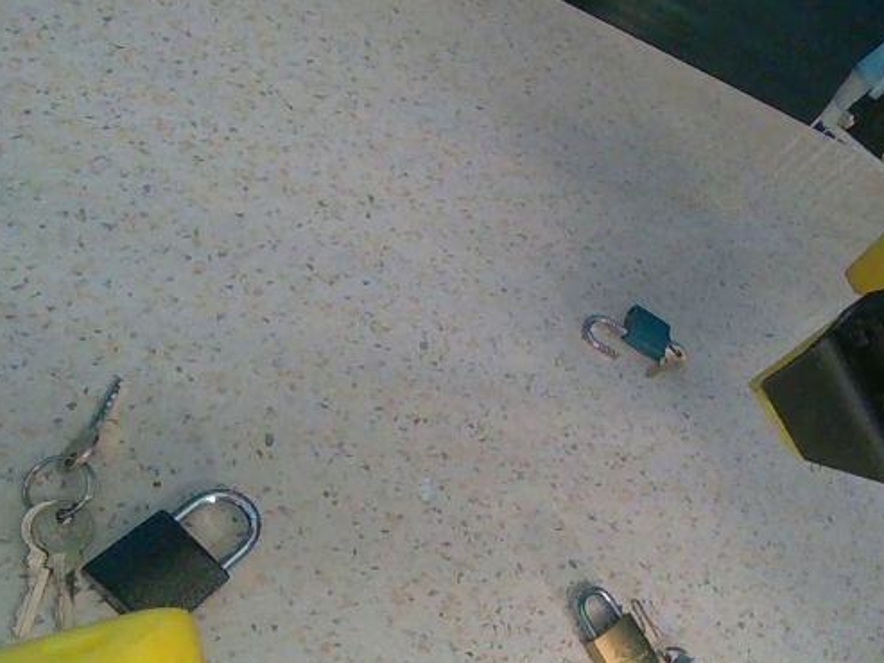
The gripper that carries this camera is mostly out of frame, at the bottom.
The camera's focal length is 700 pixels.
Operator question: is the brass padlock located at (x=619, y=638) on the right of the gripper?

yes

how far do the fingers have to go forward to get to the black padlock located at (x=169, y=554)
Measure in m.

Around 0.101 metres forward.

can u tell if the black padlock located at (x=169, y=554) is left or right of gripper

Hmm, left.

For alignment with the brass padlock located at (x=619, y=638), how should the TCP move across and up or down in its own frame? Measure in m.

Move 0.031 metres right and 0.147 metres down.

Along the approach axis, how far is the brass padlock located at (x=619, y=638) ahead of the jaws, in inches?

The brass padlock located at (x=619, y=638): 5.7 inches.

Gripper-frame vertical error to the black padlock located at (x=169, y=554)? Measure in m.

It's 0.070 metres down in the gripper's frame.

